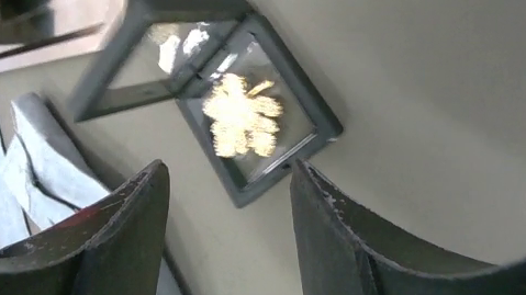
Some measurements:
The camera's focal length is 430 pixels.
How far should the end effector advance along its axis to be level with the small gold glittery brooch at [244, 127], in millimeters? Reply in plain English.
The fingertips would draw level with the small gold glittery brooch at [244, 127] after a forward move of 46 mm.

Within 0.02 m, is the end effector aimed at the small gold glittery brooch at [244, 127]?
No.

